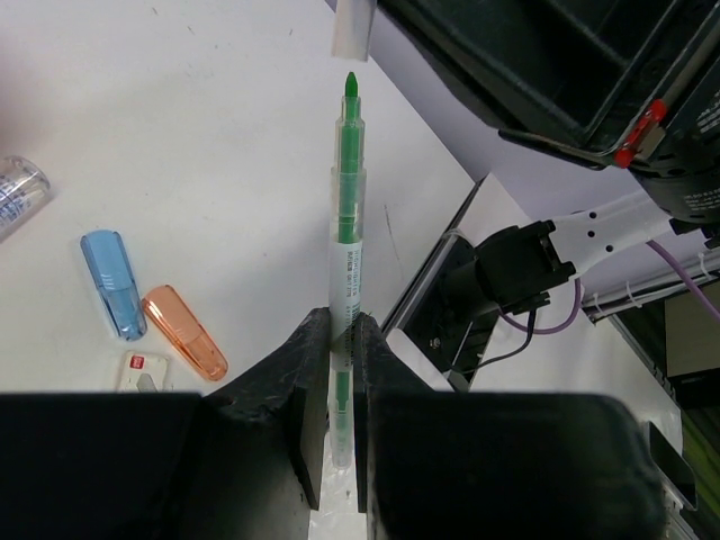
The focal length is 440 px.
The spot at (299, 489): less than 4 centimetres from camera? no
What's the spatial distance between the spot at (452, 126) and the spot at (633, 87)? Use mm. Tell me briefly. Straight-line distance, the spot at (452, 126) to the spot at (633, 87): 620 millimetres.
